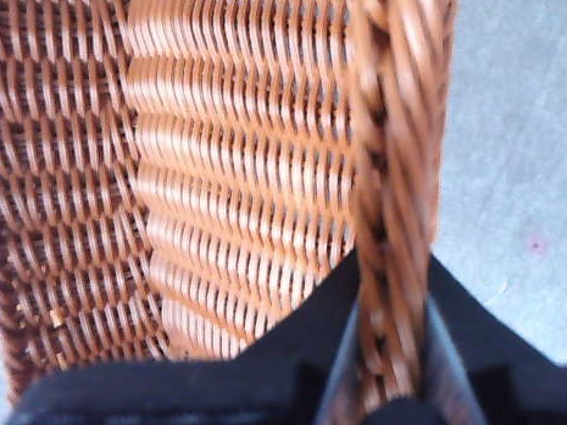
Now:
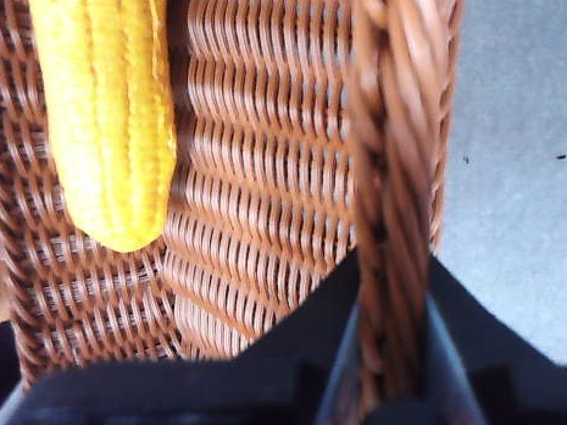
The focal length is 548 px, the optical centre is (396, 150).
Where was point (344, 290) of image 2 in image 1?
on the gripper
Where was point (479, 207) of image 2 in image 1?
out of view
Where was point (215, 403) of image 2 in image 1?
on the gripper
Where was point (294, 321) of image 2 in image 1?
on the gripper
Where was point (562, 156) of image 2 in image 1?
out of view
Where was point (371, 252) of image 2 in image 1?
moved
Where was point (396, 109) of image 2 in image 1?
moved
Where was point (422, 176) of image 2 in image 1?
moved
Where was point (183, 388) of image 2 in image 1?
on the gripper
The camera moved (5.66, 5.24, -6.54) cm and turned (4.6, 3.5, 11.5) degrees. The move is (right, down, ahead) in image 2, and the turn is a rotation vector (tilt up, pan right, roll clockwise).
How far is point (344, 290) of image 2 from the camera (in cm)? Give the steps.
Match in image 1: it moves with the camera, so can't triangulate
Depth ≈ 10.2 cm
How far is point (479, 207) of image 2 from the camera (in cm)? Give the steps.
Match in image 1: out of view, so can't triangulate
Depth ≈ 32.8 cm
